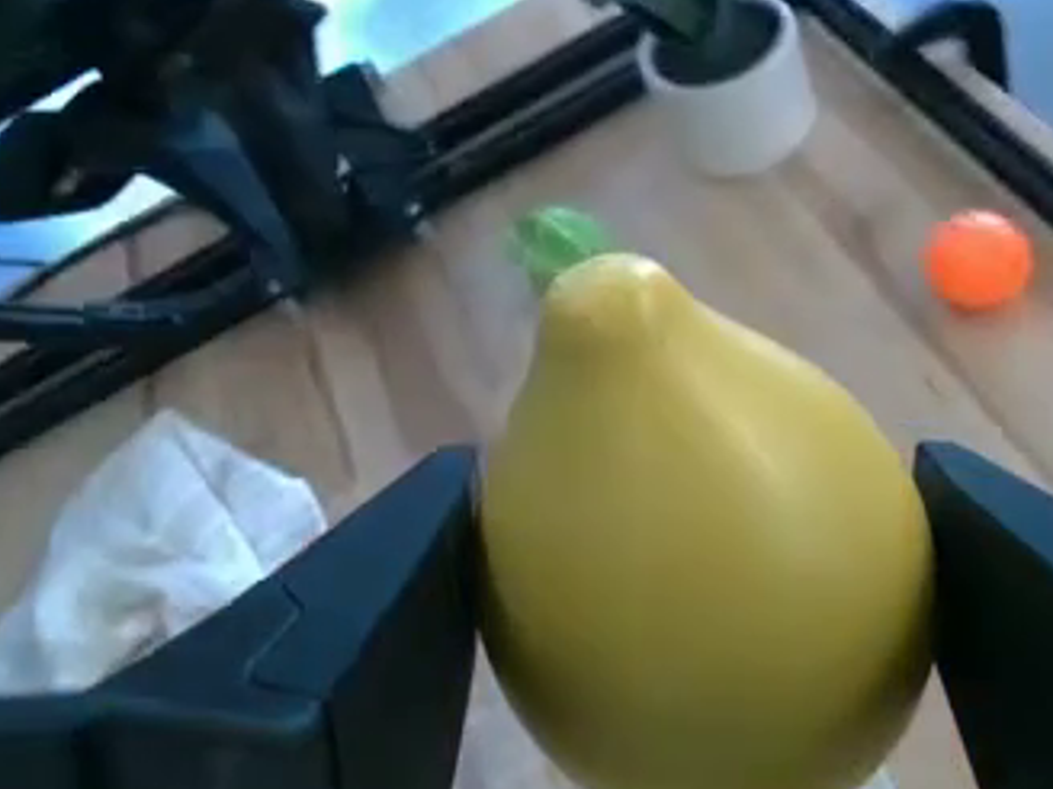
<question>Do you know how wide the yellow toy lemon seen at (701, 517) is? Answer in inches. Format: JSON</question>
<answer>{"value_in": 1.7}</answer>
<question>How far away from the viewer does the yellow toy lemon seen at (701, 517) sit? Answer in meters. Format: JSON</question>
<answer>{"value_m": 0.085}</answer>
